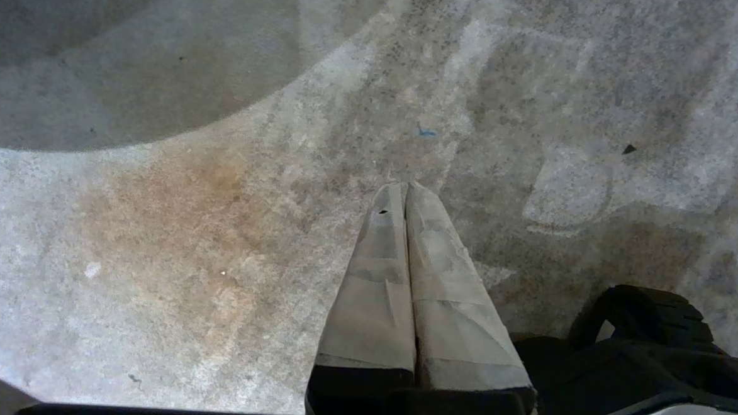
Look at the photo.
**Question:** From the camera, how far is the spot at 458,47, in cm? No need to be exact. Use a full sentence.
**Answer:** The spot at 458,47 sits 45 centimetres from the camera.

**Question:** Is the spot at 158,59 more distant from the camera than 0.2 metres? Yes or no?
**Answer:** yes

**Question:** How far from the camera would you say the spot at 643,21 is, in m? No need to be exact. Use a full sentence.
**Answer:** The spot at 643,21 appears at a camera distance of 0.44 metres.

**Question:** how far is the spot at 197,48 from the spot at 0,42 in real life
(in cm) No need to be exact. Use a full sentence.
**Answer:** Taking depth into account, the spot at 0,42 and the spot at 197,48 are 22 centimetres apart.

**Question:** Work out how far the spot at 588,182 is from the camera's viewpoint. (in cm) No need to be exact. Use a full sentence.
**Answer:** From the viewpoint of this photo, the spot at 588,182 is 48 centimetres away.

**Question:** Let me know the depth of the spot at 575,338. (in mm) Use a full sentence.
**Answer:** In this image, the depth of the spot at 575,338 is roughly 539 millimetres.

